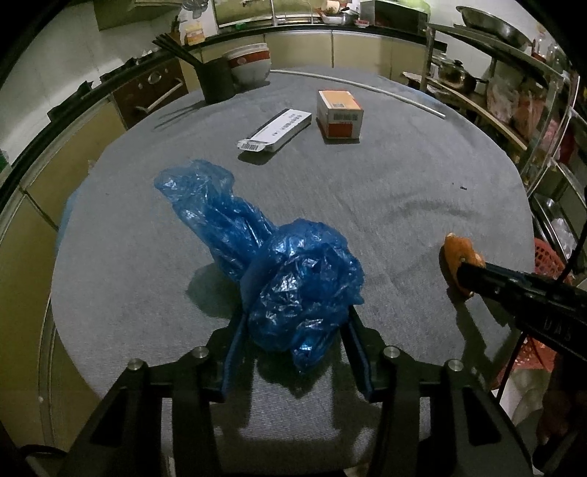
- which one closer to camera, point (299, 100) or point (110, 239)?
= point (110, 239)
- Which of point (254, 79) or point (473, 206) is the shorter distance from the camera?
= point (473, 206)
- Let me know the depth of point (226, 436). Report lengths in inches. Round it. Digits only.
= 4
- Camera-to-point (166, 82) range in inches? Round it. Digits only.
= 27
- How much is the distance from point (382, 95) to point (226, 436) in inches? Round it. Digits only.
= 23
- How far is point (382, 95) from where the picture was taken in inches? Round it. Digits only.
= 15
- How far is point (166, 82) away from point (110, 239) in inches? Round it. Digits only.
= 37
